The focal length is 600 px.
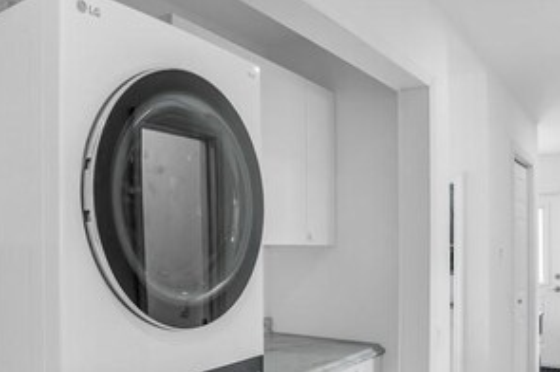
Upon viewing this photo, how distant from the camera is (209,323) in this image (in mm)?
1429

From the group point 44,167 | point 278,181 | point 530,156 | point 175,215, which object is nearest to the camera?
point 44,167

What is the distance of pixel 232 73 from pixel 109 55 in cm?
45

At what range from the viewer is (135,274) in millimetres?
1218

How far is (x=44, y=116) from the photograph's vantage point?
3.75 feet

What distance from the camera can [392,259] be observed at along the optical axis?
281 cm

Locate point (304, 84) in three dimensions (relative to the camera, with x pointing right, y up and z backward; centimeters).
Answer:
(9, 43, -273)

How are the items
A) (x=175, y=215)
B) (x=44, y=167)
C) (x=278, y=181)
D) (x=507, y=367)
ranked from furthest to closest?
(x=507, y=367), (x=278, y=181), (x=175, y=215), (x=44, y=167)

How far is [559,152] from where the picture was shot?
24.0ft

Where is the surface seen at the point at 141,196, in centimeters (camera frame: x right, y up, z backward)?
(-30, -2, -127)

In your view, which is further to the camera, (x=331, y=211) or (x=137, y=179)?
(x=331, y=211)

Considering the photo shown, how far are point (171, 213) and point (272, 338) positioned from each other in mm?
1724

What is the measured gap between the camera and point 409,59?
255 centimetres

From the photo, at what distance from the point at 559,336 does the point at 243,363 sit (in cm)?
639

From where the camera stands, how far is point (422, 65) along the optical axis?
2.68 meters

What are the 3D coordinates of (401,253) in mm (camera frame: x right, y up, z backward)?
(509, -300, -2685)

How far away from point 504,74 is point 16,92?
12.1 feet

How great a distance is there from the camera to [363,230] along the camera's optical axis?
2.89 metres

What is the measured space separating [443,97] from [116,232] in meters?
2.06

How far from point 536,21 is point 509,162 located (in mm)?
1484

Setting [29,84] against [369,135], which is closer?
[29,84]

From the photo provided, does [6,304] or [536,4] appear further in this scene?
[536,4]

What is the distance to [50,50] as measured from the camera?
115 cm
